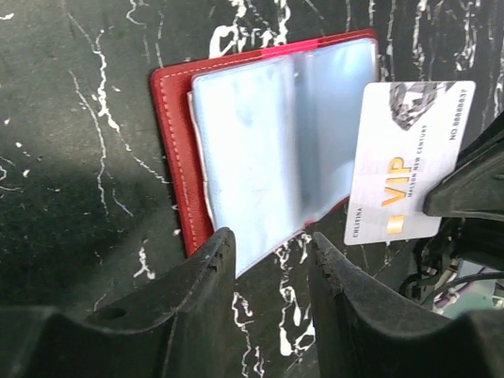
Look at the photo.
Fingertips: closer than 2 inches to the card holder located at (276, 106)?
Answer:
no
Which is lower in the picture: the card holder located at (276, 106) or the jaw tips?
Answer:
the jaw tips
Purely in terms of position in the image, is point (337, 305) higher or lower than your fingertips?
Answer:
lower
